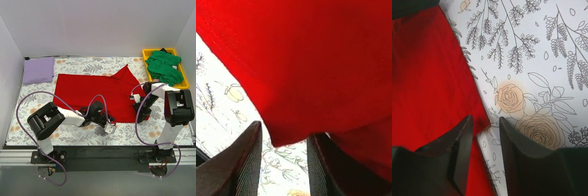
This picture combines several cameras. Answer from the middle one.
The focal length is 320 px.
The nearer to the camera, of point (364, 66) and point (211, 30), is point (364, 66).
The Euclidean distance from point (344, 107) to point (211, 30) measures six centimetres.
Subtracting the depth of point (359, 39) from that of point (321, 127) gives three centimetres.
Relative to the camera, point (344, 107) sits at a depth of eleven centimetres.
